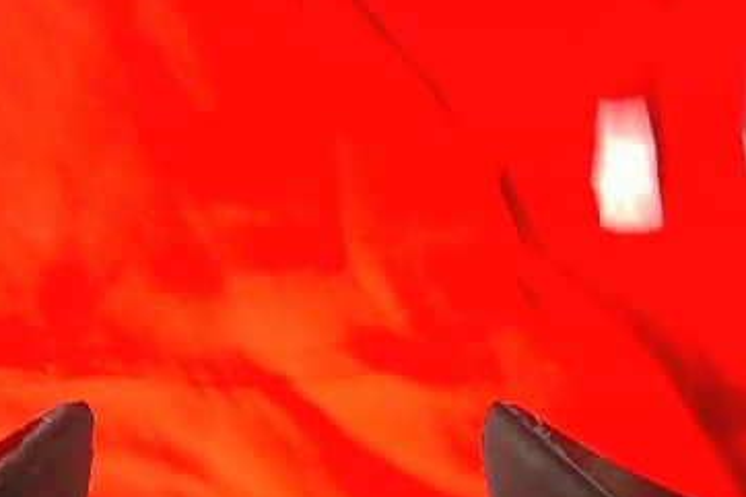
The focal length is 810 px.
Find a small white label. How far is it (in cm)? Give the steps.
Position in the image: (627, 190)
Edges: (618, 102), (631, 231)
Span in pixels = sqrt((631 - 618)^2 + (231 - 102)^2) = 130 px
Real span: about 3.9 cm
Distance from the camera = focal length * real span / span in pixels = 810 * 3.9 / 130 = 24.3 cm
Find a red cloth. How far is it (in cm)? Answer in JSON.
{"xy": [137, 118], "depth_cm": 28.5}
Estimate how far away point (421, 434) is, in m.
0.297
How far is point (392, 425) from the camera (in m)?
0.299
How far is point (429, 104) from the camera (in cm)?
25.2
